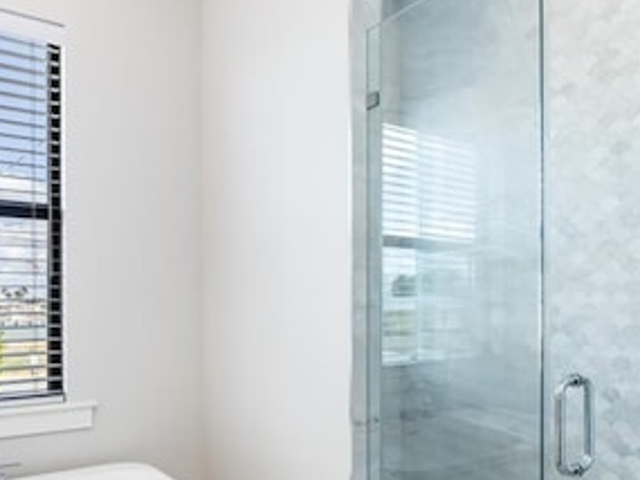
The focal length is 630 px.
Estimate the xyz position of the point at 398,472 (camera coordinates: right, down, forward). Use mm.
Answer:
(249, 750, 1948)

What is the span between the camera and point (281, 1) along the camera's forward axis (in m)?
2.36

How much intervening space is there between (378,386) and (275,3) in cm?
142

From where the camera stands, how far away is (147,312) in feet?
8.55

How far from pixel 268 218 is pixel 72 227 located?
0.78 m

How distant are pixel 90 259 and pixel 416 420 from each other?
1.42m

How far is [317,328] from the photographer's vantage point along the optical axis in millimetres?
2073

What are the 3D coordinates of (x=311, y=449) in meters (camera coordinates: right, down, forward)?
(-0.03, 0.72, 2.06)

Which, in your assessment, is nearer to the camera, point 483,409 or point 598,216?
point 483,409

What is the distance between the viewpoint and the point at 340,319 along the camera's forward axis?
6.50ft

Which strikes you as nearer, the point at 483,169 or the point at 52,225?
the point at 483,169

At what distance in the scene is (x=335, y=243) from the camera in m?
2.03

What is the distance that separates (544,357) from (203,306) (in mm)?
1520

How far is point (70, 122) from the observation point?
8.23 feet

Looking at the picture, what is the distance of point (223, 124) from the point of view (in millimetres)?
2674

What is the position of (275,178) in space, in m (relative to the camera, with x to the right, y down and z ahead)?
(-0.17, -0.21, 2.34)

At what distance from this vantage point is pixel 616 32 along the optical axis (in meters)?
2.47

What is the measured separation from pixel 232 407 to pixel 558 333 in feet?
4.31

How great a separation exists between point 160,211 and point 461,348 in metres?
1.41

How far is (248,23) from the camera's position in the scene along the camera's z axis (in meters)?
2.55

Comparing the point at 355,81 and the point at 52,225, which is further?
the point at 52,225
